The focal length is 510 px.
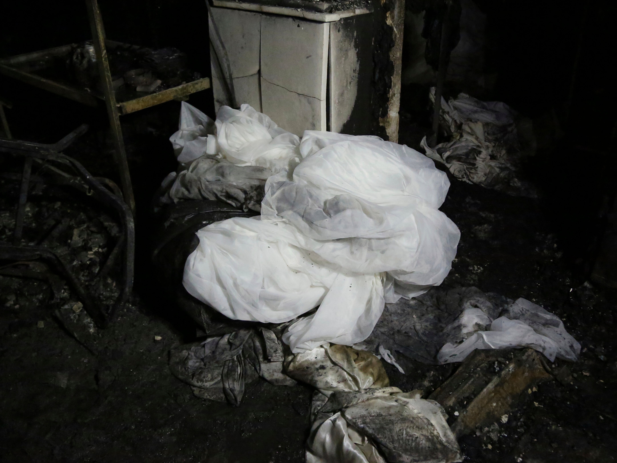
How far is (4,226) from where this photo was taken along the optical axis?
3673 millimetres

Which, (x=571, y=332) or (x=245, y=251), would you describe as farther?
(x=571, y=332)

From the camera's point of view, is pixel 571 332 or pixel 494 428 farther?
pixel 571 332

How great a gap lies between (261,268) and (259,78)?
137cm

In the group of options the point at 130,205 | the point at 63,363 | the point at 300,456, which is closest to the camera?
the point at 300,456

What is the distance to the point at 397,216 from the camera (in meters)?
2.51

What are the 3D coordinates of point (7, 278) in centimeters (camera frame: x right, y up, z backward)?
(-188, -30, -324)

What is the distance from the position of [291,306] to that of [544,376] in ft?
4.35

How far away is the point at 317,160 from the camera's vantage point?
8.54 feet

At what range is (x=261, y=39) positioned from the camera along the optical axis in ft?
9.90

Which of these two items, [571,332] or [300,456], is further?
[571,332]

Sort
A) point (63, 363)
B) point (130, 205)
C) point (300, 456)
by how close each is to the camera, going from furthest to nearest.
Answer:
1. point (130, 205)
2. point (63, 363)
3. point (300, 456)

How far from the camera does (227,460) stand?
2.24m

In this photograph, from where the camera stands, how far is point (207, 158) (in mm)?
2939

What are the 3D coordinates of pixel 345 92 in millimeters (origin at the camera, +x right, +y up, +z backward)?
(221, 832, -3058)

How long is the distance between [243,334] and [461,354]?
1123 millimetres

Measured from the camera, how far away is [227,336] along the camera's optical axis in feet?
8.69

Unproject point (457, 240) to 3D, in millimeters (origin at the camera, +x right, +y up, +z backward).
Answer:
(827, -51, -2820)

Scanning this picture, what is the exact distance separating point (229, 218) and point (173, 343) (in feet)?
2.56

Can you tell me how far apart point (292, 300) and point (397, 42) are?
6.13 ft

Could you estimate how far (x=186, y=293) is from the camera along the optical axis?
2575 millimetres

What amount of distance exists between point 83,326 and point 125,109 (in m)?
1.26

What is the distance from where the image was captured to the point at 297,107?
307 centimetres
